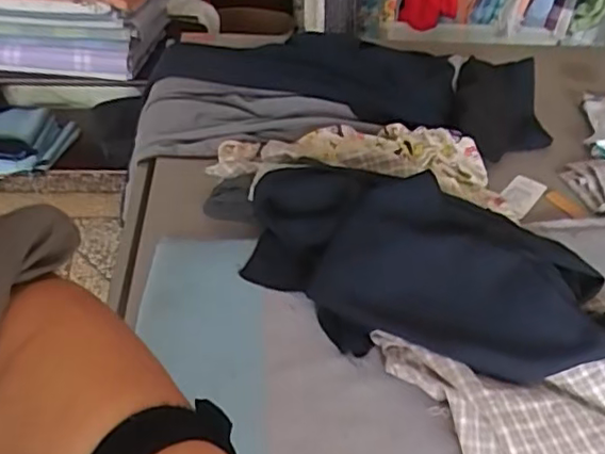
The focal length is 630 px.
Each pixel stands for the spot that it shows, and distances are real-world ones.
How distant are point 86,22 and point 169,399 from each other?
5.884 ft

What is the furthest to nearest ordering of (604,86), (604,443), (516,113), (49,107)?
(49,107) > (604,86) > (516,113) > (604,443)

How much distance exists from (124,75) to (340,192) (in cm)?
131.1

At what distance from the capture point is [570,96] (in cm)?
120.3

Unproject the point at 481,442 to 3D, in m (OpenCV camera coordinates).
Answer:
(0.168, 0.202, 0.584)

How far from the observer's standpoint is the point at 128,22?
5.941ft

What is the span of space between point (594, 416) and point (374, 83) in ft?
2.20

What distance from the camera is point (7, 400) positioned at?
0.881 feet

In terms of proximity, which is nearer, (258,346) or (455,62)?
(258,346)

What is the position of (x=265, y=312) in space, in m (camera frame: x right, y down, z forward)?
(-0.041, 0.097, 0.715)

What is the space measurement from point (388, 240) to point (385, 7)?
2209 millimetres

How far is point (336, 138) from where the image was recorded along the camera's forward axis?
959 mm

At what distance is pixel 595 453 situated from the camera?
0.58 m

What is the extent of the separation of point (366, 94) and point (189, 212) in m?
0.38

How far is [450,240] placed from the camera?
2.196 ft

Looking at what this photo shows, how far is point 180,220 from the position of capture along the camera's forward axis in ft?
3.01

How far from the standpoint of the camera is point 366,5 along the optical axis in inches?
103.04

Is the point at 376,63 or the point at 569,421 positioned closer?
the point at 569,421

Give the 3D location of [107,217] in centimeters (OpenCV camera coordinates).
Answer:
(-65.2, -3.0, 215.4)

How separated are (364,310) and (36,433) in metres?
0.45

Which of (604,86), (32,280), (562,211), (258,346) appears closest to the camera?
(32,280)

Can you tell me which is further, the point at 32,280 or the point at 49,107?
the point at 49,107

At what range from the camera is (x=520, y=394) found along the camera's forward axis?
60.0 centimetres
